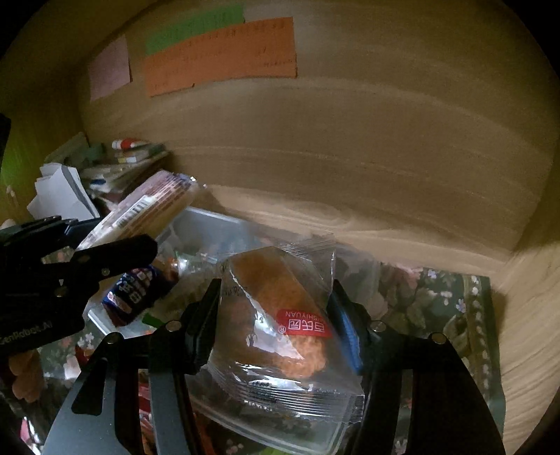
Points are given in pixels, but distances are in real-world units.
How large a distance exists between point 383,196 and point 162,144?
0.286 metres

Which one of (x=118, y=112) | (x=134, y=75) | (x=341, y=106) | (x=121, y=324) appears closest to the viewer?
(x=121, y=324)

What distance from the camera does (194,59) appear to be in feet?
0.542

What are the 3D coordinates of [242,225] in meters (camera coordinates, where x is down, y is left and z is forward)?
(-0.006, 0.031, 0.207)

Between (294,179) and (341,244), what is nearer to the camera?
(294,179)

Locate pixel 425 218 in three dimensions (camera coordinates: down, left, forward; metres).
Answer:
(-0.014, -0.164, 0.193)

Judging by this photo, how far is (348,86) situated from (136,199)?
0.185 metres

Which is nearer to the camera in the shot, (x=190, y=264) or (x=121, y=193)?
(x=190, y=264)

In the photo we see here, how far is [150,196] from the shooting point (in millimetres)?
118

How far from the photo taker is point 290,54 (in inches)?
5.59

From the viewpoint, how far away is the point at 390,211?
207 mm

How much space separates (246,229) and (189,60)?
200mm

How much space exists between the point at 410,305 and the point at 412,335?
0.035m

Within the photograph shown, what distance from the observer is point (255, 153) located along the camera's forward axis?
223 millimetres

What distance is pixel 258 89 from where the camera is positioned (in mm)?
174

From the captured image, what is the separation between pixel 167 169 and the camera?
0.932ft

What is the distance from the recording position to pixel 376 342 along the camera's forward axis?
0.062m
